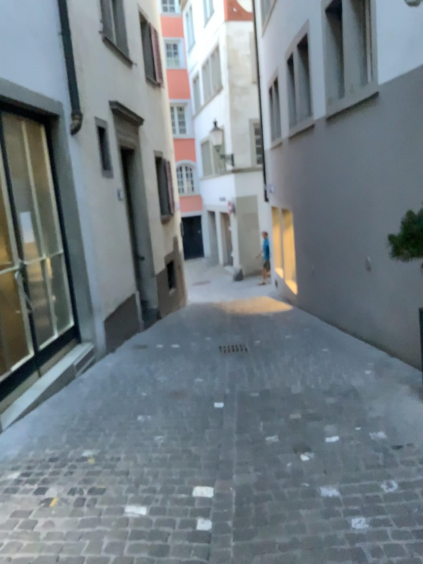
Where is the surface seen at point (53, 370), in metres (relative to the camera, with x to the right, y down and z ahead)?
(-1.61, 0.96, 4.85)

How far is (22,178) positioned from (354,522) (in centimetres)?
396

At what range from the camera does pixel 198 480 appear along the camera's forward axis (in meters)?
2.70

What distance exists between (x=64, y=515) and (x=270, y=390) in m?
2.30

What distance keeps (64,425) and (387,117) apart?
399 cm

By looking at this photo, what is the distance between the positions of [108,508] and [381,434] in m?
1.76

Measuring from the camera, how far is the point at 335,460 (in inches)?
110

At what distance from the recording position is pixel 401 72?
4.32m

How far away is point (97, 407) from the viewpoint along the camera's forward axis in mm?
4023

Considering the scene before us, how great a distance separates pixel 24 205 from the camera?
4.55m

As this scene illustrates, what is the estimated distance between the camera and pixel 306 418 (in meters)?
3.51

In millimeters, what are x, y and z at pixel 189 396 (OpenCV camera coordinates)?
(-187, 1073, 4230)

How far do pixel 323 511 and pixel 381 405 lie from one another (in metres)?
1.53

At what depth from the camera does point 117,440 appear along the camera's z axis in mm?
3322

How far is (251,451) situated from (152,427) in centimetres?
85

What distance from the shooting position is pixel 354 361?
4.90 metres

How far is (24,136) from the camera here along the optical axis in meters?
4.61

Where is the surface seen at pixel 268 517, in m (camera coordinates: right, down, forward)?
(0.28, 1.17, 2.29)
